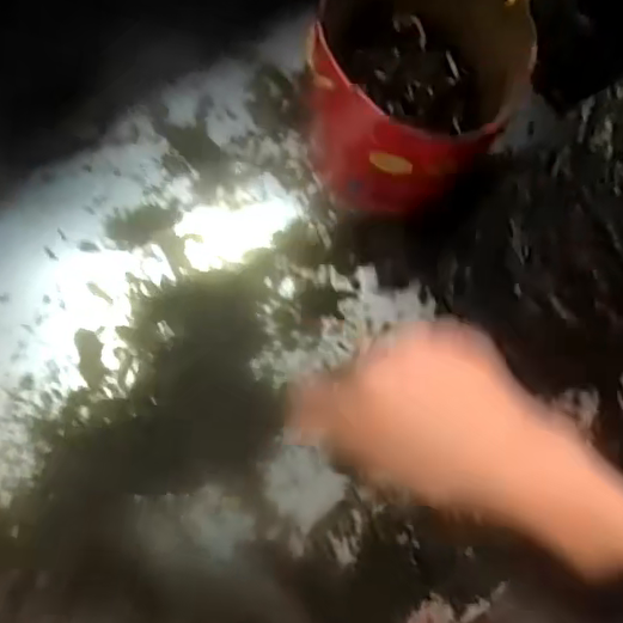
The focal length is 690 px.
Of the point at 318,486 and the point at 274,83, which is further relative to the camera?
the point at 274,83

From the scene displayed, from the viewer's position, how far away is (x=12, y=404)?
0.601 meters

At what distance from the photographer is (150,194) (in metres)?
0.642

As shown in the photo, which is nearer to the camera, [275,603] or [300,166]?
[275,603]

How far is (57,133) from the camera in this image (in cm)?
62.4

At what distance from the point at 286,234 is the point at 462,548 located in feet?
1.042

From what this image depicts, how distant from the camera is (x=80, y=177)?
25.31 inches

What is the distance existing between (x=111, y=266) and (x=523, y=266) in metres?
0.358

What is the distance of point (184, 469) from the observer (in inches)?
23.76

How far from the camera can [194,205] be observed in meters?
0.644

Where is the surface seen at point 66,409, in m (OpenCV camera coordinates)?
(-0.214, 0.086, 0.604)

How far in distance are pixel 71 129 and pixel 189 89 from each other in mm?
117

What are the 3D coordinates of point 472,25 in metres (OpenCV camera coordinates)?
(0.134, -0.238, 0.576)

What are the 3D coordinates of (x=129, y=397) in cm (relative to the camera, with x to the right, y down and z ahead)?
(-16.0, 7.6, 60.9)

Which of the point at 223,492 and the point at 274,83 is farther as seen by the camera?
the point at 274,83

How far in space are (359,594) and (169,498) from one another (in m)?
0.184

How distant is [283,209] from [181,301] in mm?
128

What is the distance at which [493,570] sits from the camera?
0.585m

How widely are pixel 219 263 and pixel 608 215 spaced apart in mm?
349

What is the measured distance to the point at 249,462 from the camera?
0.608 m

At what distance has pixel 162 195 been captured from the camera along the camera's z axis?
642 millimetres
